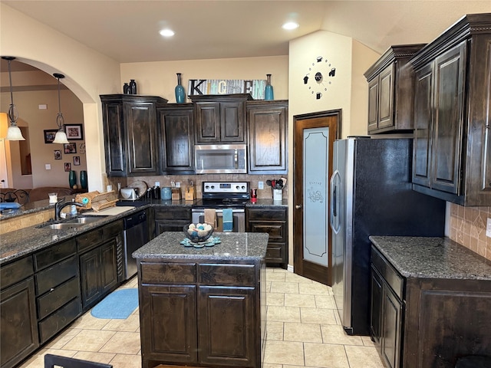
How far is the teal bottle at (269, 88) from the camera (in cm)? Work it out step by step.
Opposite edges: (269, 73), (269, 100)
True span ~ 40.2 cm
Span in pixels = 100 - 73 = 27 px
Focal length ~ 310 px
Distance = focal length * true span / span in pixels = 310 * 40.2 / 27 = 461.6 cm
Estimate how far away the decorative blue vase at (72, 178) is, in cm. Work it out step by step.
Opposite edges: (71, 169), (72, 188)
True span ~ 36.2 cm
Span in pixels = sqrt((72 - 71)**2 + (188 - 169)**2) = 19 px
Distance = focal length * true span / span in pixels = 310 * 36.2 / 19 = 590.6 cm
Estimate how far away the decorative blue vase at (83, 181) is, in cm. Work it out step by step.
Opposite edges: (83, 170), (83, 189)
True span ~ 35.5 cm
Span in pixels = 189 - 170 = 19 px
Distance = focal length * true span / span in pixels = 310 * 35.5 / 19 = 579.2 cm
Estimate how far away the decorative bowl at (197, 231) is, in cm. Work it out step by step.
Opposite edges: (184, 231), (213, 231)
True span ~ 22.7 cm
Span in pixels = 213 - 184 = 29 px
Distance = focal length * true span / span in pixels = 310 * 22.7 / 29 = 242.7 cm
